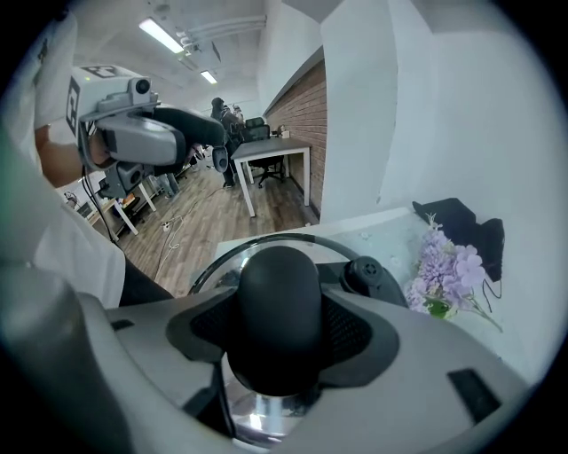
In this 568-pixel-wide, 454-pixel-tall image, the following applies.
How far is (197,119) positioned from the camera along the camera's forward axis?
10.0 cm

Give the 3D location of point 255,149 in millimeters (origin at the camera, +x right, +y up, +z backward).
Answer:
(-307, 819, -1342)

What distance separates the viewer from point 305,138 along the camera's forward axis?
1348mm

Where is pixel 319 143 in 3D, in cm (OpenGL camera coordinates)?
(32.6, 73.8, -109.2)

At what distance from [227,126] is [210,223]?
1.556m

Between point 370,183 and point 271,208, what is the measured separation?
4.775 ft

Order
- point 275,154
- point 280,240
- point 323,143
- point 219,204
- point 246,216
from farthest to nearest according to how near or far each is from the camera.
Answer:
1. point 219,204
2. point 246,216
3. point 275,154
4. point 323,143
5. point 280,240

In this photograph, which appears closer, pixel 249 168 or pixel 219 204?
pixel 219 204

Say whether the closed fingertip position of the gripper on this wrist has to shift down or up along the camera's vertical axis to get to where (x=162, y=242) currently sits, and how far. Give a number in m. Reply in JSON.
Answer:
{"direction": "down", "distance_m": 0.193}

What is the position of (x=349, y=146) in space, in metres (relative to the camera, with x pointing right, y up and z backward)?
(0.256, 0.301, -0.447)

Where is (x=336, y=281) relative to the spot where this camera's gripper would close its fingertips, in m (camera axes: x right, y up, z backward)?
(0.063, -0.007, -0.023)

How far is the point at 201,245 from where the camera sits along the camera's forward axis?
1354mm

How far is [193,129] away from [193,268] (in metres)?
1.381

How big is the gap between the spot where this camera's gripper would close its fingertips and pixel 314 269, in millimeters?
37

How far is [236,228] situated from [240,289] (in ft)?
4.969

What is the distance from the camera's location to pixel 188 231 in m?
1.549

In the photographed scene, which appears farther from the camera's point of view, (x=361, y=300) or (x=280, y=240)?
(x=280, y=240)

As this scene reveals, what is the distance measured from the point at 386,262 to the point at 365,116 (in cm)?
43.0

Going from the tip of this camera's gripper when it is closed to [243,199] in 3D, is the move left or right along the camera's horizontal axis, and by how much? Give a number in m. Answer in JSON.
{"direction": "left", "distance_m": 0.616}

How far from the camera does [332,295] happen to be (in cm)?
9.3

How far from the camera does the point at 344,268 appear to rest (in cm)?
12.9

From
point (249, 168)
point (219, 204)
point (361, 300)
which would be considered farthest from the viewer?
point (249, 168)

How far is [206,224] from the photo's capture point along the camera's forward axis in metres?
1.627

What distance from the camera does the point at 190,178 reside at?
11.390 feet

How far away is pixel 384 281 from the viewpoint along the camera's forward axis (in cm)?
10.9

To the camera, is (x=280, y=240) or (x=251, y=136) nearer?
(x=280, y=240)

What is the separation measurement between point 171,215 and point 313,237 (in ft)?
8.746
